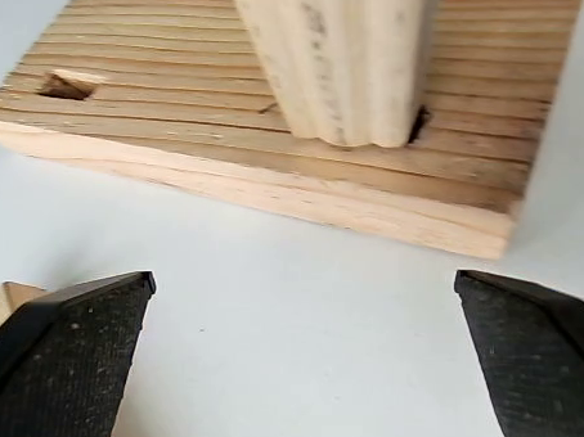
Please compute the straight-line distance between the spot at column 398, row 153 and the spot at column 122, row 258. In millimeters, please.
Looks like 115 millimeters.
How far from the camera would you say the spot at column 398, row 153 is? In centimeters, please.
About 12.0 centimeters from the camera.
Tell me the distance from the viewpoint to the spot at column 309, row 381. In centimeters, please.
The spot at column 309, row 381 sits about 11.5 centimeters away.
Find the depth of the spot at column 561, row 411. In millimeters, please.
60 millimeters from the camera.
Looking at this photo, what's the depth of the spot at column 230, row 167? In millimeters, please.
Depth: 139 millimeters.
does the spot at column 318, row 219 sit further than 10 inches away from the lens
no
